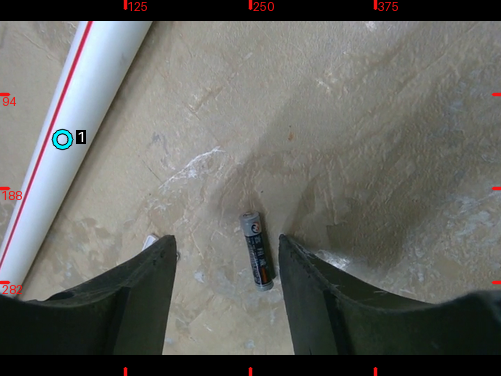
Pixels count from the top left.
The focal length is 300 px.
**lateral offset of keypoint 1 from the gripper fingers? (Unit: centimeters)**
left 8.7 centimetres

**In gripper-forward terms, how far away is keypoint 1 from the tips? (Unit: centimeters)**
4.6 centimetres

